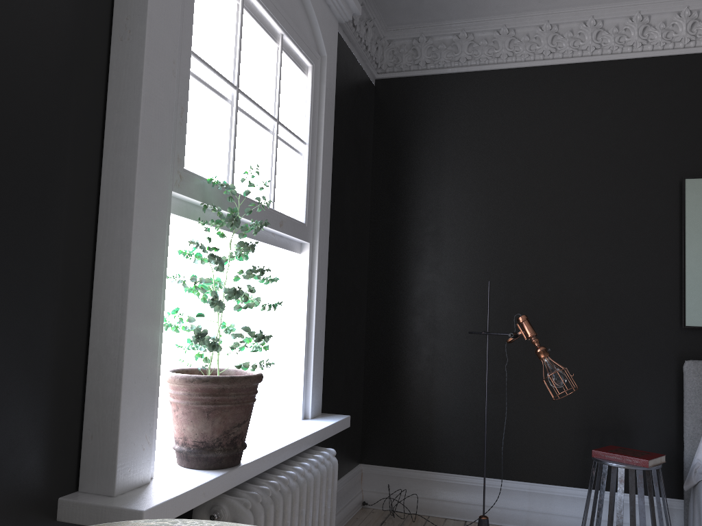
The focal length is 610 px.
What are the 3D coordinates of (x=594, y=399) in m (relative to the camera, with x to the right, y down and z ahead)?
(1.78, 0.91, 4.44)

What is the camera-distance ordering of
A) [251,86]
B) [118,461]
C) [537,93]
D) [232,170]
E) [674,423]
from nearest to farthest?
[118,461], [232,170], [251,86], [674,423], [537,93]

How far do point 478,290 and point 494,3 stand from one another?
218cm

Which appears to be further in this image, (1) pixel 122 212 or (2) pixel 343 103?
(2) pixel 343 103

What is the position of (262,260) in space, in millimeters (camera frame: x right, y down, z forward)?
(-524, -87, 3613)

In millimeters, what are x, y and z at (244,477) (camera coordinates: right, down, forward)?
(-403, 764, 2298)

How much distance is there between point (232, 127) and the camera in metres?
2.60

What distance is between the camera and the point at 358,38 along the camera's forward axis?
4.56 m

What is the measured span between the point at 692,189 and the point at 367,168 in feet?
7.87

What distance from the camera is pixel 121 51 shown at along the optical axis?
196 centimetres

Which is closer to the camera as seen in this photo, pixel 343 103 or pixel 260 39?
pixel 260 39

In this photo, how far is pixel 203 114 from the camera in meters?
2.38

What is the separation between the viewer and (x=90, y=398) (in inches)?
74.2

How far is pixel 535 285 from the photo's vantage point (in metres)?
4.63

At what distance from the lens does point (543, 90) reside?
4.73 metres

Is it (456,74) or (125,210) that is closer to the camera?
(125,210)

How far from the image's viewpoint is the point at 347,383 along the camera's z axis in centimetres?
453

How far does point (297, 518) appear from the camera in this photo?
8.42 feet

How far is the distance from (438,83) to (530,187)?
1.15 m

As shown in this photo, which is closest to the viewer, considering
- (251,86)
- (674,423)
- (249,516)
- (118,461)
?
(118,461)

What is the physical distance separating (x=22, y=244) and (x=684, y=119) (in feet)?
14.6

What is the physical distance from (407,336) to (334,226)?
122 centimetres

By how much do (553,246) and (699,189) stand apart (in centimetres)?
106
